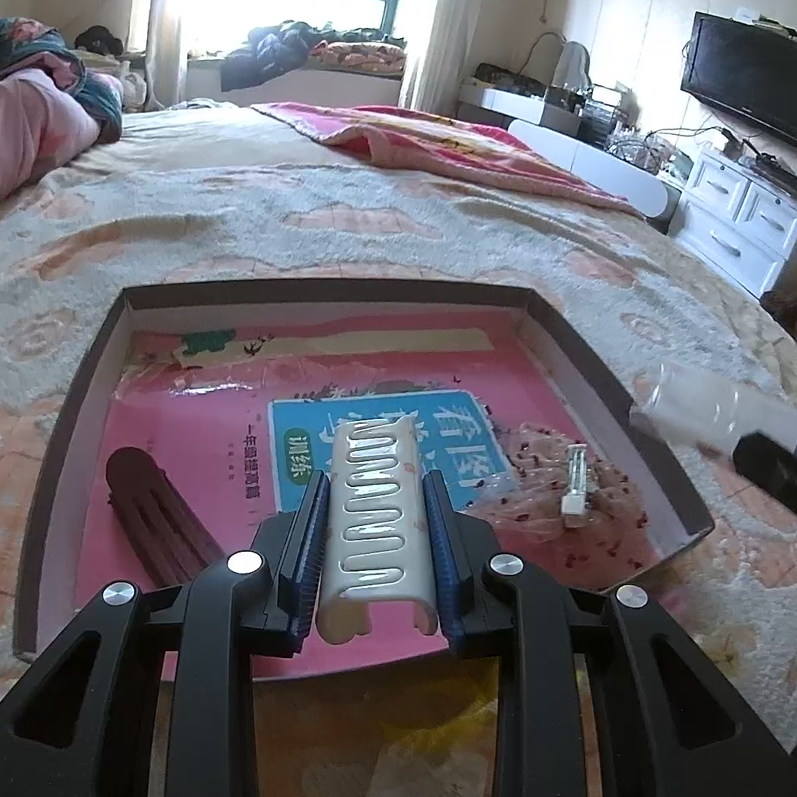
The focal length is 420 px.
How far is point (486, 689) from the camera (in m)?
0.124
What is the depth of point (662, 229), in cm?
136.0
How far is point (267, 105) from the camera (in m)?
1.252
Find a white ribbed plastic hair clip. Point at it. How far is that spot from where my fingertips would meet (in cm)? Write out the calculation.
Where the fingertips would meet: pixel (372, 494), depth: about 13.1 cm
White ribbed plastic hair clip: pixel (379, 545), depth: about 9.4 cm
Forward = object depth - fingertip depth = 9.4 - 13.1 = -3.7 cm
Right of the fingertips: about 0.2 cm
Down from the fingertips: about 0.3 cm
Straight-line distance = sqrt(forward^2 + right^2 + down^2) = sqrt((-3.7)^2 + 0.2^2 + 0.3^2) = 3.7 cm
